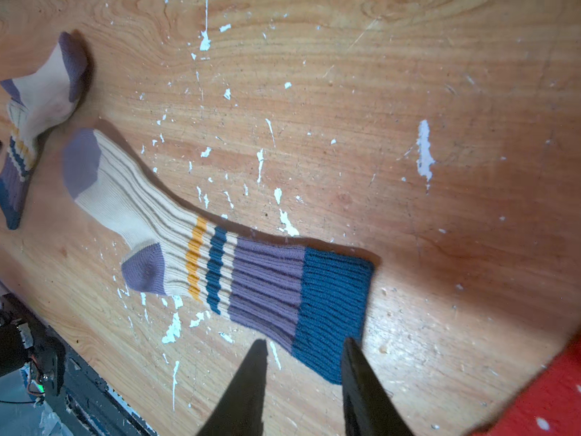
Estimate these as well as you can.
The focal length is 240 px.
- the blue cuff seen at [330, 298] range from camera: 14.8 centimeters
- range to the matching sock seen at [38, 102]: 30.9 centimeters
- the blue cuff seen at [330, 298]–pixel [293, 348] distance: 4.3 centimeters
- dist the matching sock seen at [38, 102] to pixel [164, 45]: 22.1 centimeters
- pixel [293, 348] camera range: 16.3 centimeters
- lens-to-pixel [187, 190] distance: 21.0 centimeters
